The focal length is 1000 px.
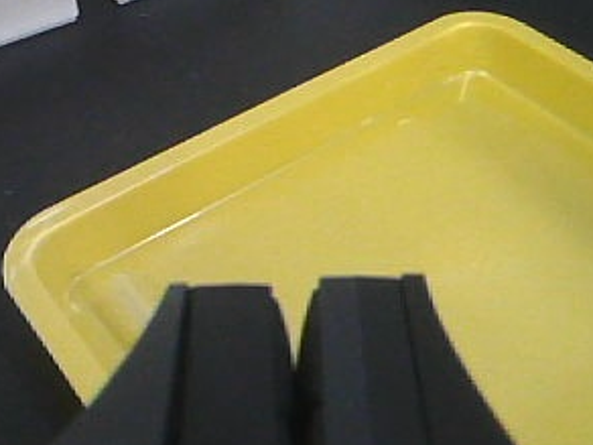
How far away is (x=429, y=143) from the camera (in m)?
0.561

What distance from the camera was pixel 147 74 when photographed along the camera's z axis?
619 mm

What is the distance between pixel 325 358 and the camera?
0.340 ft

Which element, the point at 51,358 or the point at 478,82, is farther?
the point at 478,82

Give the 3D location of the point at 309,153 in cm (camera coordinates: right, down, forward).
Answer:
(0.8, -3.8, 55.5)

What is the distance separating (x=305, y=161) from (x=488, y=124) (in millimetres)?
109

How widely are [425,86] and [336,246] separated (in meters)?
0.135

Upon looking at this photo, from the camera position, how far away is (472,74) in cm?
59.9

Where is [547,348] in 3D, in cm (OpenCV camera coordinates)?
(11.3, 5.6, 46.0)

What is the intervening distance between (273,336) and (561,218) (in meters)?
0.430

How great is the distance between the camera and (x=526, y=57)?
579 mm

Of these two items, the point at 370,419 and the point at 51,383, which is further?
the point at 51,383

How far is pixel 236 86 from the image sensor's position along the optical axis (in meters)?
0.607

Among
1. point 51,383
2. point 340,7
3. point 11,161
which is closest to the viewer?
point 51,383

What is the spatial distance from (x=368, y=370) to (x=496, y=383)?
14.13 inches

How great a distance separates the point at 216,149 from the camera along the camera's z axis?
0.520 meters

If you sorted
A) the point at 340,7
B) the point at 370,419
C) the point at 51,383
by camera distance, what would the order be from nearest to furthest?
the point at 370,419 < the point at 51,383 < the point at 340,7

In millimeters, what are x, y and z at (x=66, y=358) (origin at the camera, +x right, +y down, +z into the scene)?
(-97, 56, 430)

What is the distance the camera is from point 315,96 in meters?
0.546

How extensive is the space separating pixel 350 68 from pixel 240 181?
94 mm

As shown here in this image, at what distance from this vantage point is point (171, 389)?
98mm

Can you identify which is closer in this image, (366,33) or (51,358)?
(51,358)

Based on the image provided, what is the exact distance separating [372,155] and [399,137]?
0.022m
